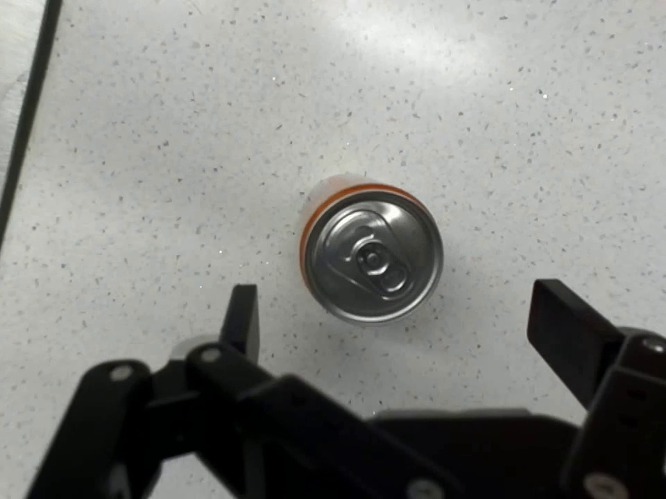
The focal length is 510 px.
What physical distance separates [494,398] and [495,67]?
0.20 metres

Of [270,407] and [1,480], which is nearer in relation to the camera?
[270,407]

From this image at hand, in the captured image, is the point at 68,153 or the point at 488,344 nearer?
the point at 68,153

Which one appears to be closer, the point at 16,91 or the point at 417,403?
the point at 16,91

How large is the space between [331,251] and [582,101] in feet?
0.57

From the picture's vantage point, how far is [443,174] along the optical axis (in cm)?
30.5

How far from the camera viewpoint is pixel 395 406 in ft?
1.08

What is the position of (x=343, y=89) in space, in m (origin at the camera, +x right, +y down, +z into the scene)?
(0.005, -0.091, 0.291)

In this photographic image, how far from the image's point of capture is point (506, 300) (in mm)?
322

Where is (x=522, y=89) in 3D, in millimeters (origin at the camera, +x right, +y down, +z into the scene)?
(108, -92, 300)

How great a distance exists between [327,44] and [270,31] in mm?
32

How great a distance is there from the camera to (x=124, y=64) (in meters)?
0.28

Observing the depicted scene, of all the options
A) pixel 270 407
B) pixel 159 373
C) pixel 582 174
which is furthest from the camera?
pixel 582 174

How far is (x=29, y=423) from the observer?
0.31 meters

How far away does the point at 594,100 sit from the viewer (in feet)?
1.00

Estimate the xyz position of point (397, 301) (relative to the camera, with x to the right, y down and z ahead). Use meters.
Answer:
(0.033, 0.027, 0.267)

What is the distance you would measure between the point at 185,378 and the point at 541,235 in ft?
0.86

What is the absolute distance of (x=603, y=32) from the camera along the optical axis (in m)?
0.30

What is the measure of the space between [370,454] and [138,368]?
0.06 meters

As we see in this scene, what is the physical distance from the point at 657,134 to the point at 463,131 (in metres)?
0.11

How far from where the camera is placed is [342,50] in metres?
0.29

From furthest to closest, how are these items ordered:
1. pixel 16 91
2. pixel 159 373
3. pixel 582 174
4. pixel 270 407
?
pixel 582 174 → pixel 16 91 → pixel 159 373 → pixel 270 407

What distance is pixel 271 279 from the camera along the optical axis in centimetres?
30.6
